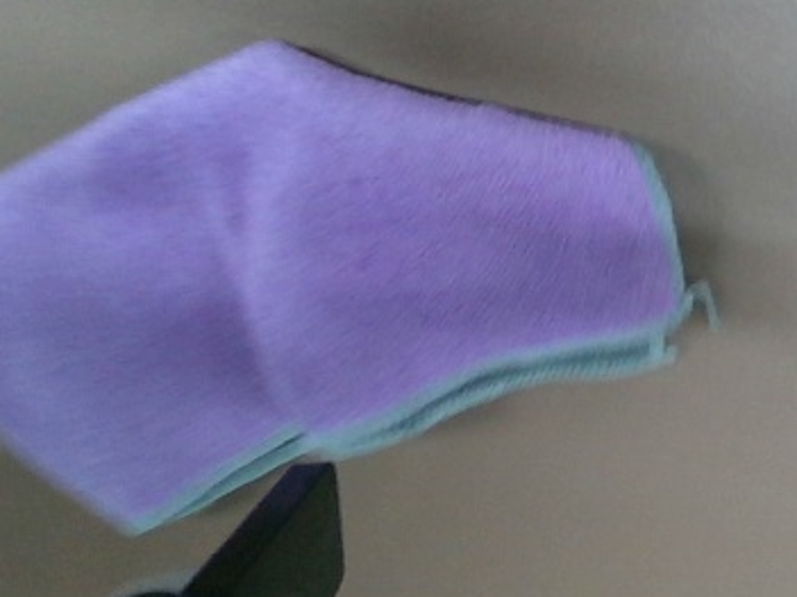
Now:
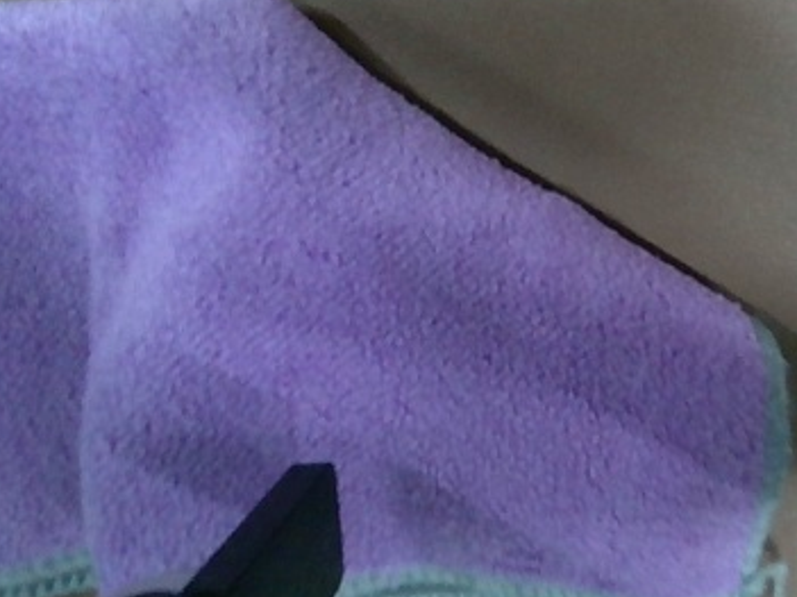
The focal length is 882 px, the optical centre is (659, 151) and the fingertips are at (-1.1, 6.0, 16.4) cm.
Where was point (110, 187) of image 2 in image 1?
[220, 194]
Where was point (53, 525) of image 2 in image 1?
[258, 418]
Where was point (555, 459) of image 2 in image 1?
[534, 258]
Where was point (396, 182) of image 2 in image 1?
[389, 124]
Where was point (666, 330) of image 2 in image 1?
[573, 160]
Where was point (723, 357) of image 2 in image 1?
[611, 163]
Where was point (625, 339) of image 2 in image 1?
[550, 172]
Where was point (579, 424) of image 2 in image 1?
[540, 231]
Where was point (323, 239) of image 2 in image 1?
[359, 170]
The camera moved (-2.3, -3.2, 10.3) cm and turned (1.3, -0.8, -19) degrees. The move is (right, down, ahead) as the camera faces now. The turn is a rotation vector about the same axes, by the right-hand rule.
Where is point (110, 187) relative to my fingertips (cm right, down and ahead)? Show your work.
Same point in image 1: (220, 194)
Lens distortion: small
Corrected for the turn = (220, 194) rotated by (-1.3, 0.8, 19) degrees = (242, 71)
Parallax in x = 242 − 110 = 132 px
Pixels from centre = 242 − 659 = -417 px
Depth = (focal length × move right − pixels from centre × move ahead) ÷ parallax = (882 × (-2.3) − (-417) × 10.3) ÷ 132 = (-2028.6 − (-4295.1)) ÷ 132 = 2266.5 ÷ 132 = 17.2 cm
Right of the camera = (x − centre x) × depth ÷ focal length = (110 − 659) × 17.2 ÷ 882 = -10.7 cm
Down from the camera = (y − centre y) × depth ÷ focal length = (187 − 151) × 17.2 ÷ 882 = 0.7 cm
From the fingertips = (right, down, depth) − fingertips = (-10.7, 0.7, 17.2) − (-1.1, 6.0, 16.4) = (-9.6, -5.3, 0.8) cm
Between the fingers? no
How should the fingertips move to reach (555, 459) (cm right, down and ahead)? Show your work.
Same point in image 1: (534, 258)
Lens distortion: small
Corrected for the turn = (534, 258) rotated by (-1.3, 0.8, 19) degrees = (515, 233)
Parallax in y = 233 − 459 = -226 px
Pixels from centre = 233 − 151 = 82 px
Depth = (focal length × move down − pixels from centre × move ahead) ÷ parallax = (882 × (-3.2) − 82 × 10.3) ÷ (-226) = (-2822.4 − 844.6) ÷ (-226) = -3667 ÷ (-226) = 16.2 cm
Right of the camera = (x − centre x) × depth ÷ focal length = (555 − 659) × 16.2 ÷ 882 = -1.9 cm
Down from the camera = (y − centre y) × depth ÷ focal length = (459 − 151) × 16.2 ÷ 882 = 5.7 cm
From the fingertips = (right, down, depth) − fingertips = (-1.9, 5.7, 16.2) − (-1.1, 6.0, 16.4) = (-0.8, -0.3, -0.2) cm
Between the fingers? yes
